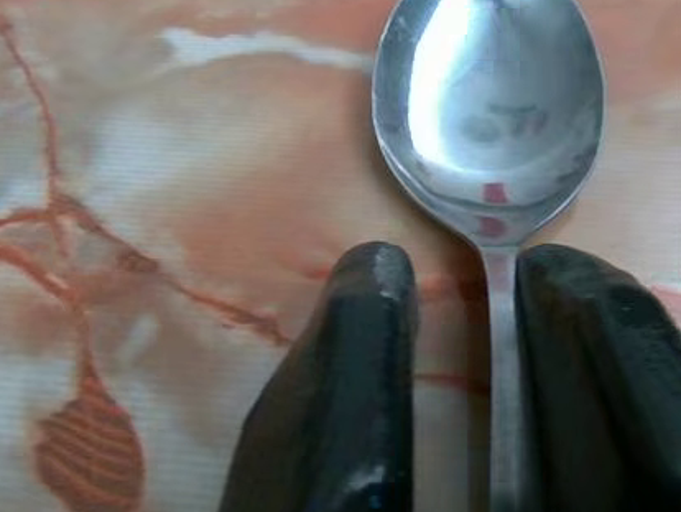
For my depth test, please say which of point (x=208, y=298) and point (x=283, y=76) is the farther object. Answer in JSON.
=> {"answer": "point (x=283, y=76)"}
Need depth of point (x=469, y=144) from the camera. Answer in centimeters. Answer in JSON.
=> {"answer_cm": 13.1}
Distance from camera: which is greater, point (x=206, y=409) or point (x=495, y=41)? Answer in JSON.
=> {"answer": "point (x=495, y=41)"}
